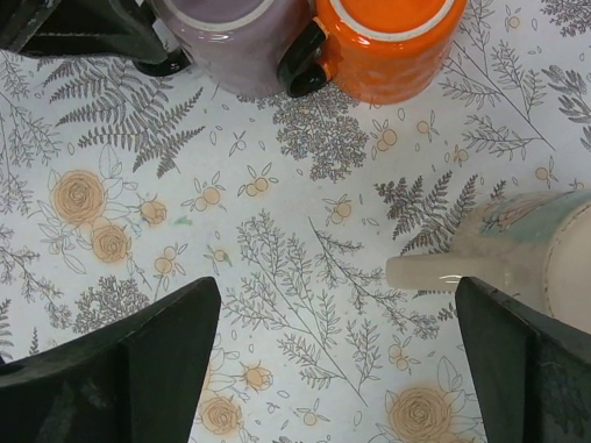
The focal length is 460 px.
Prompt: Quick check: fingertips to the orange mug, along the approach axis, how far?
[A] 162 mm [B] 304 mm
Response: [A] 162 mm

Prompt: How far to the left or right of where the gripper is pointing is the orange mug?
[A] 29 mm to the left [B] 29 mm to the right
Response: [B] 29 mm to the right

